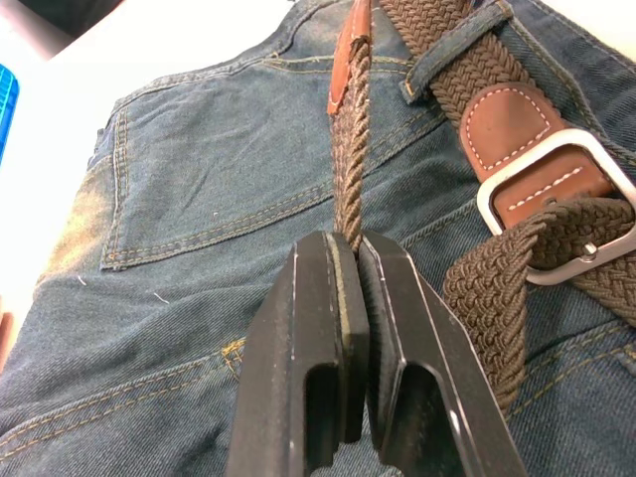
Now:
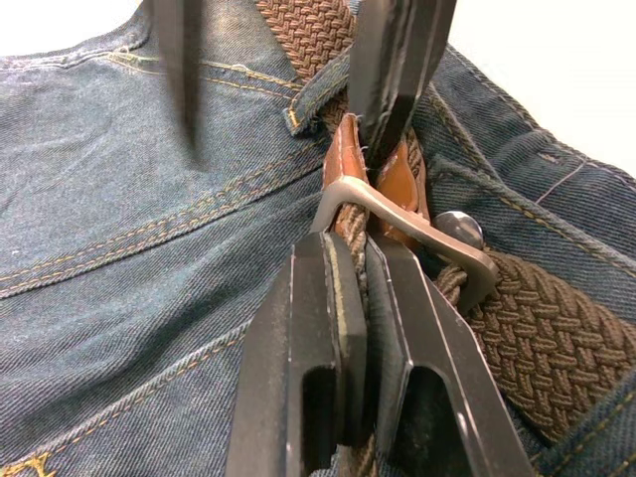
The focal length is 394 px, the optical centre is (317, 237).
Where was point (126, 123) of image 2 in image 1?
[281, 114]
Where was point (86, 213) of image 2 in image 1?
[258, 183]
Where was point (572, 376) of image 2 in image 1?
out of view
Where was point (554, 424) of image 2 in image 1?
out of view
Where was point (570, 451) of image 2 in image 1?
out of view
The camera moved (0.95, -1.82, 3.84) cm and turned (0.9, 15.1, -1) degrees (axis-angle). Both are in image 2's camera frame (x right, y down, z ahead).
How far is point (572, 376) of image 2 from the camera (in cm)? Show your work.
Match in image 1: out of view, so can't triangulate
Depth by eye: about 7.9 cm
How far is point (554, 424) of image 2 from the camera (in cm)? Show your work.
Match in image 1: out of view, so can't triangulate
Depth by eye: about 8.1 cm
